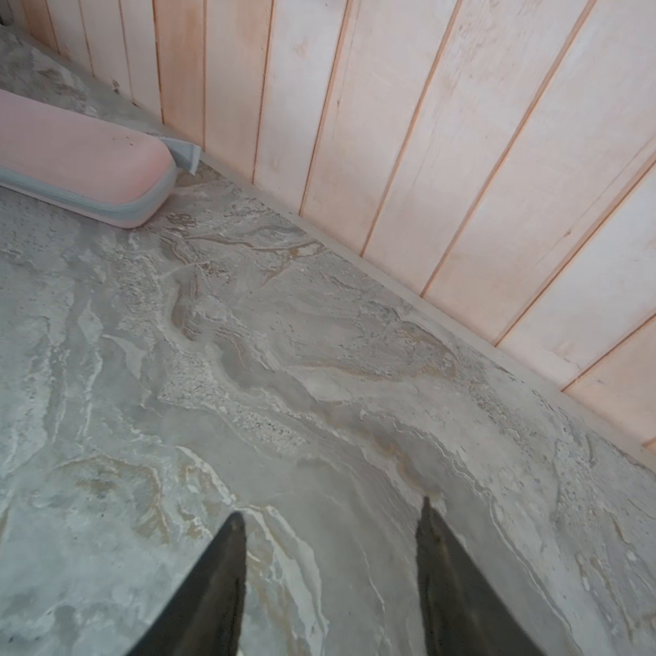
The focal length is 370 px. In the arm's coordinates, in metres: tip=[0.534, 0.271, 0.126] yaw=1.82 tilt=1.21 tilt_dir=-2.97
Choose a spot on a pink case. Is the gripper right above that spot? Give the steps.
Pink case: pixel (88, 165)
Where the gripper would land: (290, 599)
Error right in the picture ≈ -0.172 m
Error up in the picture ≈ 0.228 m
Picture right, in the arm's axes = (cos(yaw), sin(yaw)) = (cos(1.82), sin(1.82)) = (-0.247, 0.969)
Picture up, in the arm's axes = (-sin(yaw), cos(yaw)) = (-0.969, -0.247)
Move = error right × picture right + error up × picture up = -0.172 × (-0.247, 0.969) + 0.228 × (-0.969, -0.247) = (-0.178, -0.223) m
New position = tip + move = (0.534, 0.271) + (-0.178, -0.223) = (0.356, 0.048) m
Length of the move = √((-0.178)² + (-0.223)²) = 0.285 m
Lined up (within 0.02 m)? 0.285 ≥ 0.02, so no
